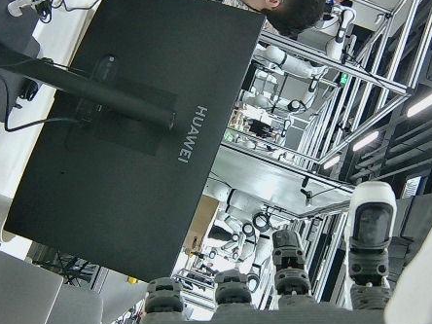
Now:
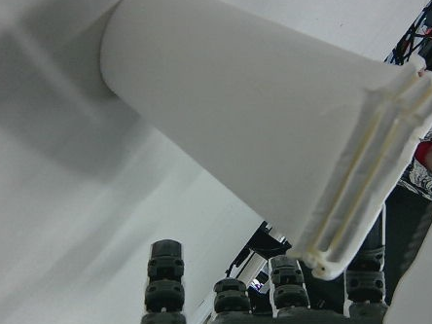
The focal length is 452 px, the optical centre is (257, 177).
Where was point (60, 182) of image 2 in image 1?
out of view
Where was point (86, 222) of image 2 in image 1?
out of view
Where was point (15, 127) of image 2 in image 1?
out of view
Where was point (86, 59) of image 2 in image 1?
out of view
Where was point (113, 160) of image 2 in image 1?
out of view
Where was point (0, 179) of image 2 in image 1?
out of view
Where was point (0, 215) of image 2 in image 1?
out of view
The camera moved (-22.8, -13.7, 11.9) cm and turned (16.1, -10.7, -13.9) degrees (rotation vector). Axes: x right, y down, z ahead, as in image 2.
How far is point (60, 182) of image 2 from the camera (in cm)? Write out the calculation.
Same point in image 1: out of view, so can't triangulate
Depth by eye ~ 19.8 cm
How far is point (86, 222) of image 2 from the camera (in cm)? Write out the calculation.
Same point in image 1: out of view, so can't triangulate
Depth by eye ~ 23.4 cm
